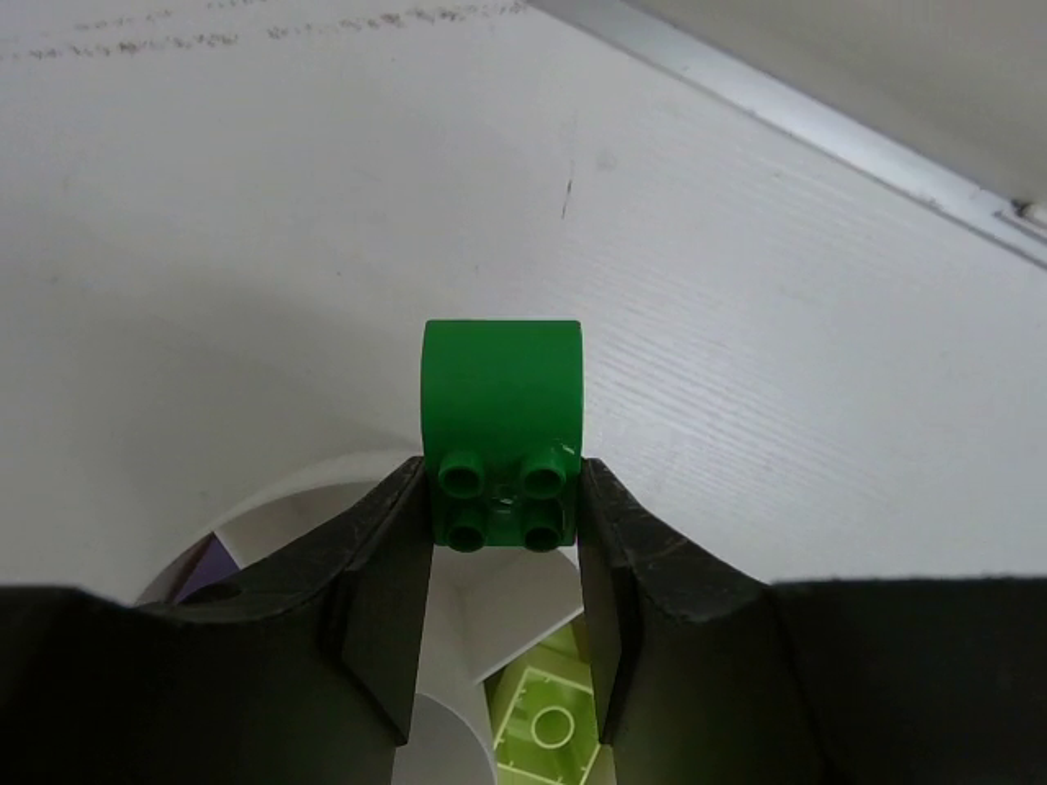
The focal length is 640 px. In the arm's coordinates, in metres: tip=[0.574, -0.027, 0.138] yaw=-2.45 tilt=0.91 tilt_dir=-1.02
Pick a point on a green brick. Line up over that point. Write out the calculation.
Green brick: pixel (503, 417)
Going straight down, the gripper lands at: (503, 471)
Error right in the picture ≈ -0.003 m
Error up in the picture ≈ 0.013 m
Picture right, in the arm's axes = (cos(yaw), sin(yaw)) = (cos(-2.45), sin(-2.45)) = (-0.770, -0.638)
Picture up, in the arm's axes = (-sin(yaw), cos(yaw)) = (0.638, -0.770)
Move = error right × picture right + error up × picture up = -0.003 × (-0.770, -0.638) + 0.013 × (0.638, -0.770) = (0.011, -0.008) m
Target = tip + move = (0.574, -0.027) + (0.011, -0.008) = (0.585, -0.035) m
Distance to move = √(0.011² + (-0.008)²) = 0.014 m
Already lined up (within 0.02 m)? 0.014 < 0.02, so yes
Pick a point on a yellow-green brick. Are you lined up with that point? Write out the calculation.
Yellow-green brick: pixel (548, 720)
Going straight down, the gripper lands at: (503, 471)
Error right in the picture ≈ 0.019 m
Error up in the picture ≈ -0.079 m
Picture right, in the arm's axes = (cos(yaw), sin(yaw)) = (cos(-2.45), sin(-2.45)) = (-0.770, -0.638)
Picture up, in the arm's axes = (-sin(yaw), cos(yaw)) = (0.638, -0.770)
Move = error right × picture right + error up × picture up = 0.019 × (-0.770, -0.638) + (-0.079) × (0.638, -0.770) = (-0.065, 0.049) m
Target = tip + move = (0.574, -0.027) + (-0.065, 0.049) = (0.509, 0.022) m
Distance to move = √((-0.065)² + 0.049²) = 0.081 m
Lined up (within 0.02 m)? 0.081 ≥ 0.02, so no
